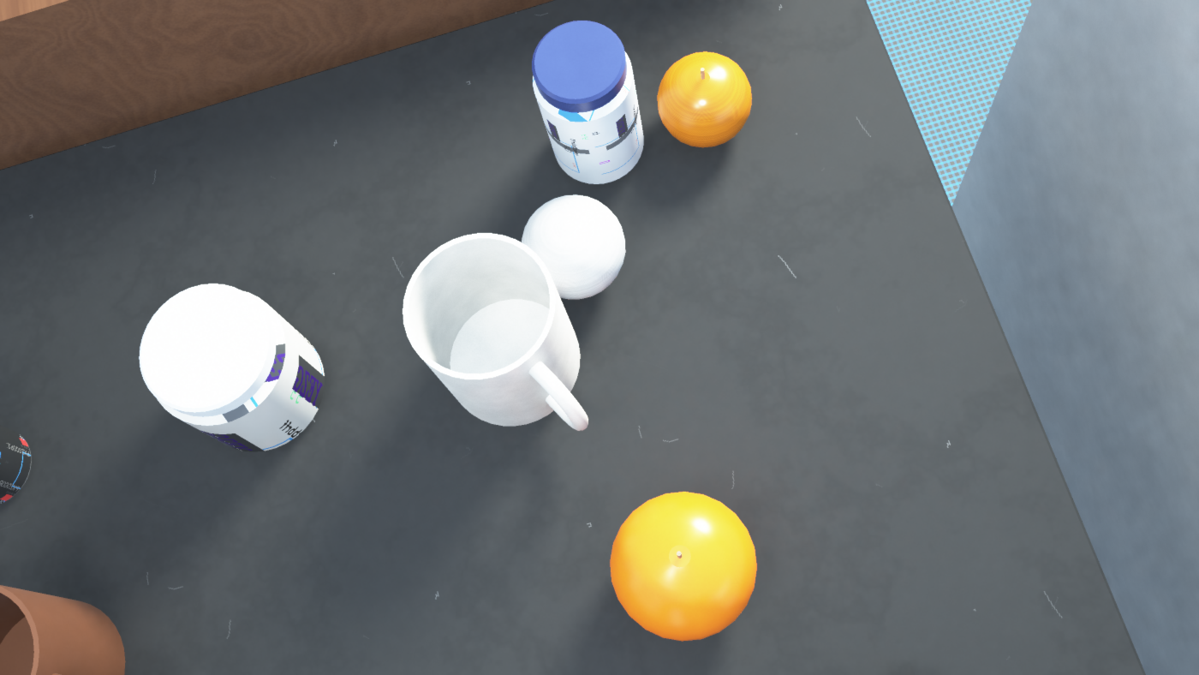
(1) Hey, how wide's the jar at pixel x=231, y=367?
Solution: About 117 mm
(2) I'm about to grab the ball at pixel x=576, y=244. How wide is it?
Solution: About 54 mm
